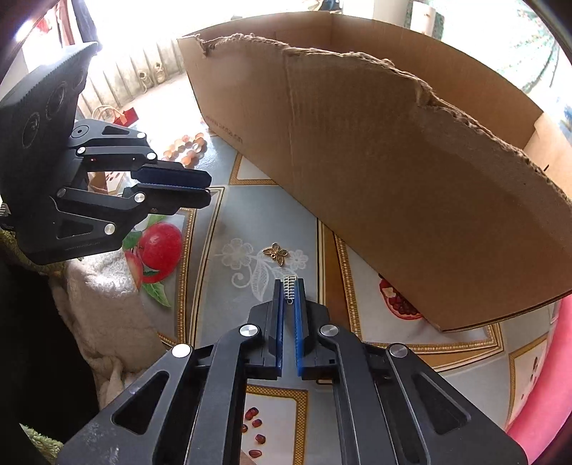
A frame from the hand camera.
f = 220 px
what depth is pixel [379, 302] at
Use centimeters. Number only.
12.8
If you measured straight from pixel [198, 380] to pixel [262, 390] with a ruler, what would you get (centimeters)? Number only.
6.7
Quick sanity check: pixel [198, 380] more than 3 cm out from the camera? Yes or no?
Yes.
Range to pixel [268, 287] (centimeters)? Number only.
13.1
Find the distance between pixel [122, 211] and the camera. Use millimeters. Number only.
95
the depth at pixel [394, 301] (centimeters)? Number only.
12.8
